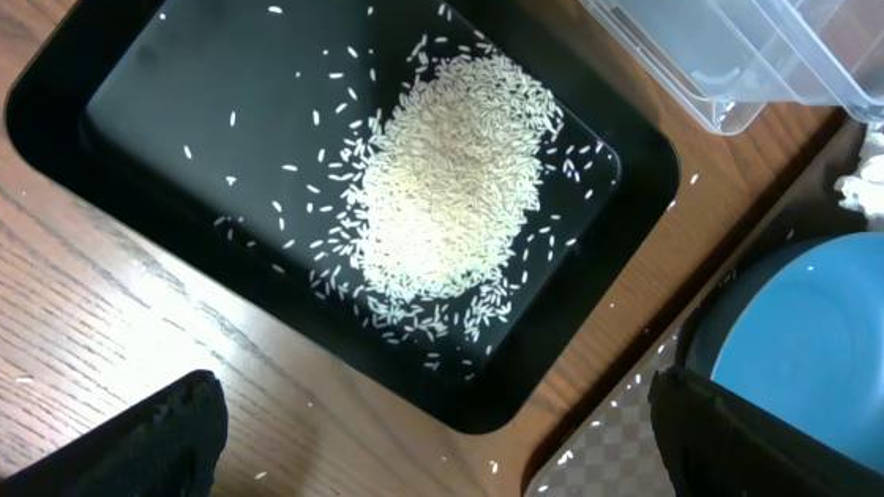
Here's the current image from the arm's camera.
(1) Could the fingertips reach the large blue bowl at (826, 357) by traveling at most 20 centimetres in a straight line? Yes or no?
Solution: No.
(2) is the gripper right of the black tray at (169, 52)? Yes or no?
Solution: Yes.
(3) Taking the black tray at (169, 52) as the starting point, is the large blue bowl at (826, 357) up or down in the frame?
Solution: Down.
